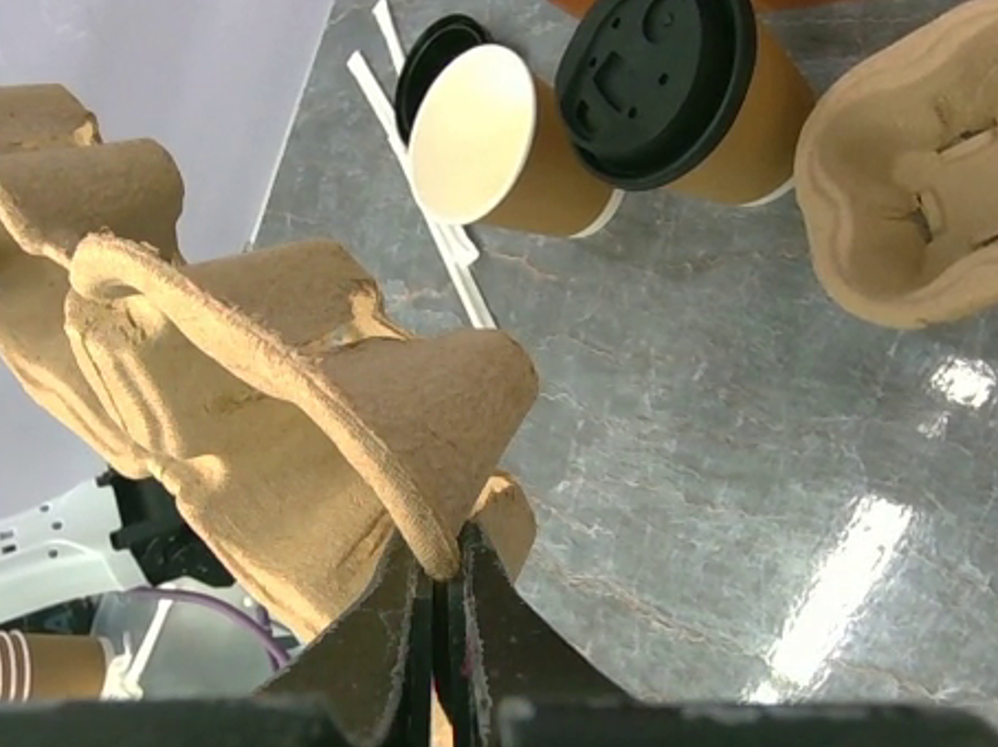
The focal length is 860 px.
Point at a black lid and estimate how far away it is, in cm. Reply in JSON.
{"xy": [660, 60], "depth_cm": 32.4}
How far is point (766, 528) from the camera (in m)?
0.388
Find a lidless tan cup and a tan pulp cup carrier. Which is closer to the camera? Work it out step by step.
Lidless tan cup: at (493, 159), depth ≈ 40.9 cm
Tan pulp cup carrier: at (985, 154), depth ≈ 32.5 cm
Compare the depths: 32.5 < 40.9
Answer: tan pulp cup carrier
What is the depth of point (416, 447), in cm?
12.1
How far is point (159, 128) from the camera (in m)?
0.749
